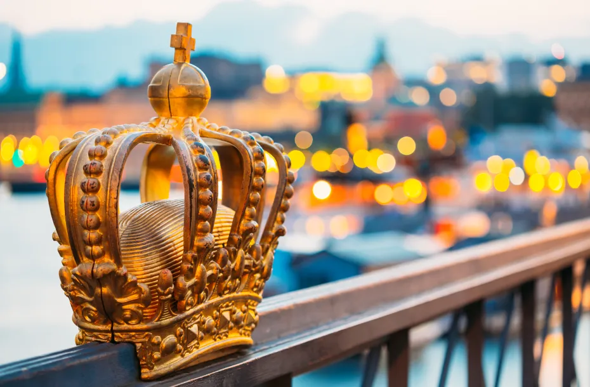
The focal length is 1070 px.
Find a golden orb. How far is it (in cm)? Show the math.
Position in the image: (180, 80)
Edge pixels: (177, 116), (184, 23)
Apparent span = sqrt((184 - 177)^2 + (116 - 23)^2) = 93 px
Physical span: about 17.3 cm
Depth = focal length * physical span / apparent span = 1070 * 17.3 / 93 = 199.0 cm
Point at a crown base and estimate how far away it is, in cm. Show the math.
Position in the image: (185, 335)
Edge pixels: (76, 342), (257, 321)
Apparent span = sqrt((257 - 76)^2 + (342 - 321)^2) = 182 px
Physical span: about 33.2 cm
Depth = focal length * physical span / apparent span = 1070 * 33.2 / 182 = 195.2 cm
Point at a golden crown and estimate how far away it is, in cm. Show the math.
Position in the image: (162, 238)
Edge pixels: (157, 375), (183, 23)
Apparent span = sqrt((183 - 157)^2 + (375 - 23)^2) = 353 px
Physical span: about 62.5 cm
Depth = focal length * physical span / apparent span = 1070 * 62.5 / 353 = 189.4 cm
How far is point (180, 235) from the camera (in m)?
1.877
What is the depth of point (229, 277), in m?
1.990
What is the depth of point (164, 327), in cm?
188.4
